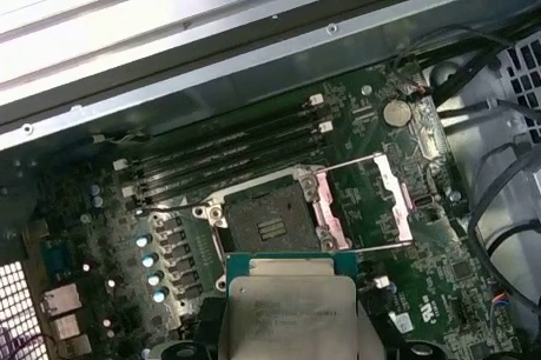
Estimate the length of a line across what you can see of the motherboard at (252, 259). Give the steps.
True size ~ 30.1 cm
Edge pixels: (48, 311), (468, 205)
Size in pixels = sqrt((468 - 48)**2 + (311 - 205)**2) = 433 px
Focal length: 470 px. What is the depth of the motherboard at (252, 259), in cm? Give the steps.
Depth = focal length * true size / size in pixels = 470 * 30.1 / 433 = 32.7 cm
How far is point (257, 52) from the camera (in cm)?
20.1
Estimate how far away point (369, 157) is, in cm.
34.3
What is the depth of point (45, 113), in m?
0.20
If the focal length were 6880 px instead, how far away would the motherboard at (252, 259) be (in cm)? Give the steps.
Depth = focal length * true size / size in pixels = 6880 * 30.1 / 433 = 478.3 cm
